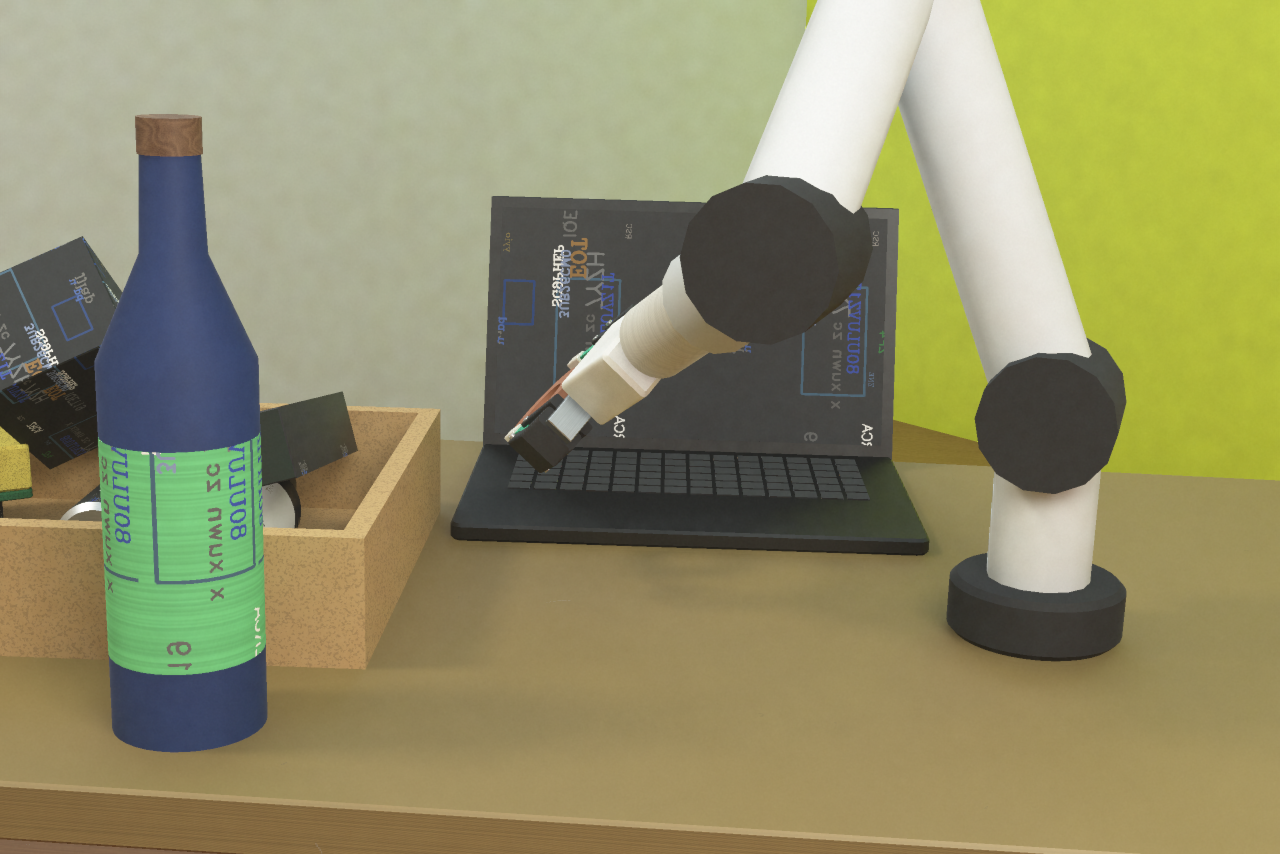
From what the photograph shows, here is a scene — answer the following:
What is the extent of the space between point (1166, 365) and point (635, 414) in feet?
9.688

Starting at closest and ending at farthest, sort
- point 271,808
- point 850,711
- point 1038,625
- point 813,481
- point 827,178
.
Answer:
1. point 271,808
2. point 827,178
3. point 850,711
4. point 1038,625
5. point 813,481

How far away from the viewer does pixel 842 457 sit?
1362 mm

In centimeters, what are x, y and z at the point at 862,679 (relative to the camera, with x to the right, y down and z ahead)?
(12.3, 13.9, 94.8)

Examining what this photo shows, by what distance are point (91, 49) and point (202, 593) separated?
291.9 centimetres

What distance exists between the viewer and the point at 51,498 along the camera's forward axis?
1223 mm

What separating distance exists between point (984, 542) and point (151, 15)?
9.194 feet

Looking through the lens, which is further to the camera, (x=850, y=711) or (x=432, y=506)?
(x=432, y=506)

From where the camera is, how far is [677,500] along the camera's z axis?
1232mm

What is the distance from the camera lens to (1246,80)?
3795 mm

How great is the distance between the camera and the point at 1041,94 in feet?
13.801

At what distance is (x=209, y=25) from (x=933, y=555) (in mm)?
2847

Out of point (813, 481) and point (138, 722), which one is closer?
point (138, 722)

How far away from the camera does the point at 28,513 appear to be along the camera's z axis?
118.8cm

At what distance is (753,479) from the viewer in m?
1.289

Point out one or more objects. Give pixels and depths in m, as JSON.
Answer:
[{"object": "laptop", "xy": [702, 427], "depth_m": 1.369}]

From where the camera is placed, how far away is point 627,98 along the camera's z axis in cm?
440.0

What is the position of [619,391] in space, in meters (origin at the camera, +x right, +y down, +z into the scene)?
(-0.012, -0.020, 0.977)
